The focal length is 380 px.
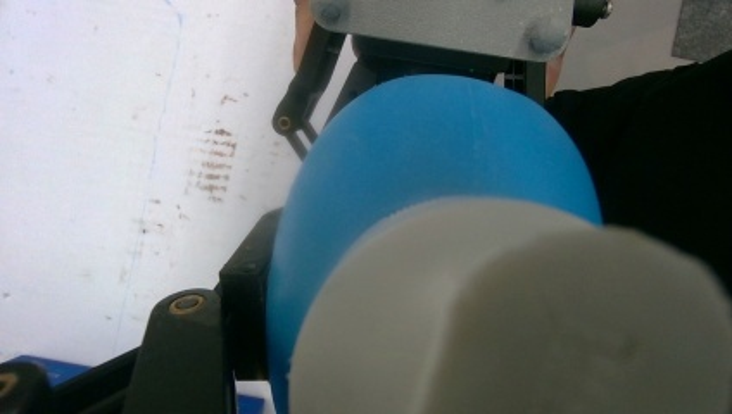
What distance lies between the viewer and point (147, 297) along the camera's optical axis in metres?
0.372

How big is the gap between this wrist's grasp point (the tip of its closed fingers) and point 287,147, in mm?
282

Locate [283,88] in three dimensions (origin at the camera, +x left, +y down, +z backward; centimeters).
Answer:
(8.2, -11.8, -37.2)

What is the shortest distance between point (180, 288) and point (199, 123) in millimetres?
166

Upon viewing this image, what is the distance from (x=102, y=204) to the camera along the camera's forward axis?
370 millimetres

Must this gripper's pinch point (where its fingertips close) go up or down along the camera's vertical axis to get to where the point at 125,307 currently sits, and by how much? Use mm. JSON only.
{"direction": "down", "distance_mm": 93}

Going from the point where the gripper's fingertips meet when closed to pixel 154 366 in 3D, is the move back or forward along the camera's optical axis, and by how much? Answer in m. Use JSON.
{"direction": "back", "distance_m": 0.049}

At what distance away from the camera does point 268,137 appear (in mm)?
373

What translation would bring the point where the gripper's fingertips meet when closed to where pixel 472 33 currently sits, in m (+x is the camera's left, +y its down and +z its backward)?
(-0.024, -0.063, -0.006)

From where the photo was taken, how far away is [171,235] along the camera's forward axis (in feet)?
1.219

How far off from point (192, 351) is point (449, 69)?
11.5cm

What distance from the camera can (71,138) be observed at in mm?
368

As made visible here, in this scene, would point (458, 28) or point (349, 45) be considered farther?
point (349, 45)

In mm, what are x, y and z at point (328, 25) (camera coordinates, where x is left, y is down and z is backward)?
(12, -60, -123)

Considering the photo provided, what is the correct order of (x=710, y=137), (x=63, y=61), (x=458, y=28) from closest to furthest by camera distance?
(x=458, y=28), (x=710, y=137), (x=63, y=61)

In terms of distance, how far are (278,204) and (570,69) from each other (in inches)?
40.06

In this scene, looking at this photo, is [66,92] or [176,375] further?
[66,92]

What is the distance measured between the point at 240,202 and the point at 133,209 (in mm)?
107

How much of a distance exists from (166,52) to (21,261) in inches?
9.93

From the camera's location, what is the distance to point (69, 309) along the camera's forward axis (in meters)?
0.370

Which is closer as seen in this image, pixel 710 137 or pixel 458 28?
pixel 458 28

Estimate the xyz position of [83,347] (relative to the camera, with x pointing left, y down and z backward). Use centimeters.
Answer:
(28.2, 14.0, -37.1)

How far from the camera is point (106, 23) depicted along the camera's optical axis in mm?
367

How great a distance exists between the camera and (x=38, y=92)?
0.366m

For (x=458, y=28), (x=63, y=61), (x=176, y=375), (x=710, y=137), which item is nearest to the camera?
(x=176, y=375)

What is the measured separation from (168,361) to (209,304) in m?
0.019

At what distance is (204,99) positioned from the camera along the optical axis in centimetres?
37.0
